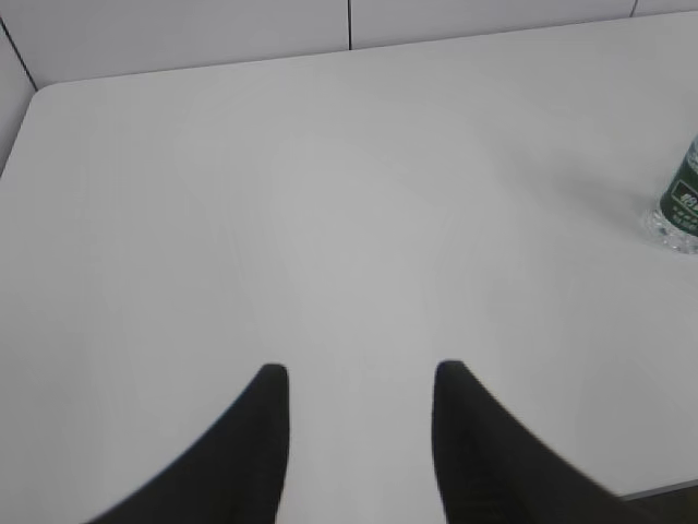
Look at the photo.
Input: how far do I still have to push forward to be even with the bottle
Tell me briefly.
Output: 329 mm in the pointing direction.
Input: Does the end effector need a leftward or rightward shift to align with the bottle? Tell me briefly.
Output: Easy: right.
